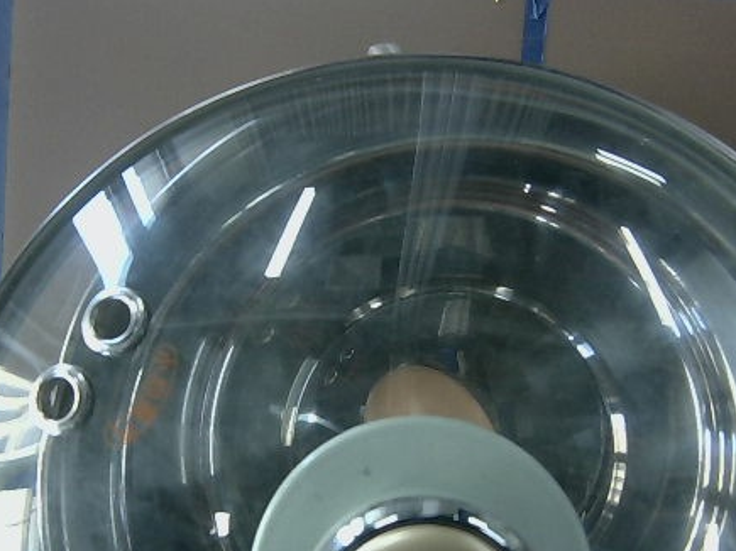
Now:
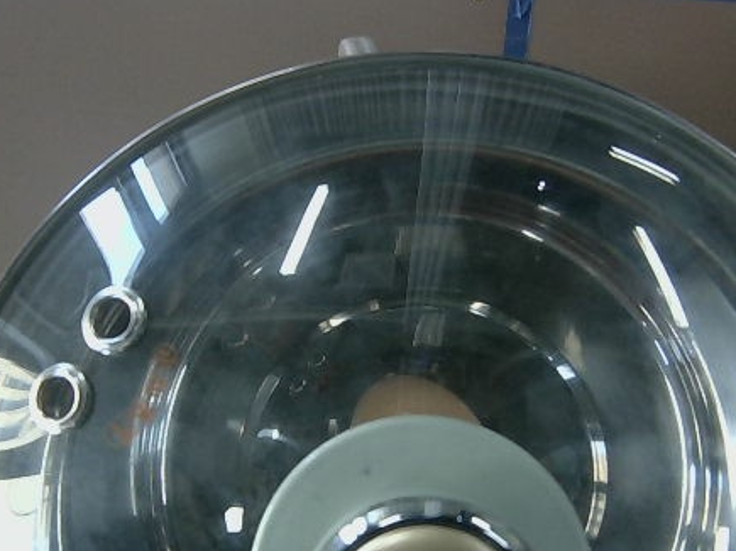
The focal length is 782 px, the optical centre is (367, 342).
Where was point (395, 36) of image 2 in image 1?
[418, 40]
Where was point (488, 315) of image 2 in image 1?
[511, 299]
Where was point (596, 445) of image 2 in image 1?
[615, 418]
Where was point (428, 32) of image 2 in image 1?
[450, 35]
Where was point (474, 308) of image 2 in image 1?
[498, 293]
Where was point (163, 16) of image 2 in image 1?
[200, 27]
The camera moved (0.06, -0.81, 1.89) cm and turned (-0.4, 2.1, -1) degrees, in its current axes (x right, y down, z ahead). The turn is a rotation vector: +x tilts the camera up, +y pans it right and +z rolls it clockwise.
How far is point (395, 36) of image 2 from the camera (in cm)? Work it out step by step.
Same point in image 1: (418, 40)
Lens distortion: small
With the camera's turn undone = (418, 40) rotated by (0.4, -2.1, 1) degrees = (395, 35)
Disparity in y = 35 − 36 = -1 px, too small to triangulate
Estimated depth ≈ 31.9 cm
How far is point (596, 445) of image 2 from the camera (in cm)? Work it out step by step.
Same point in image 1: (615, 418)
Lens distortion: small
With the camera's turn undone = (615, 418) rotated by (0.4, -2.1, 1) degrees = (582, 416)
Disparity in y = 416 − 445 = -29 px
Pixels from centre = 416 − 342 = 74 px
Depth = (focal length × move down − pixels from centre × move ahead) ÷ disparity = (782 × (-0.81) − 74 × 1.89) ÷ (-29) = (-633.42 − 139.86) ÷ (-29) = -773.28 ÷ (-29) = 26.7 cm
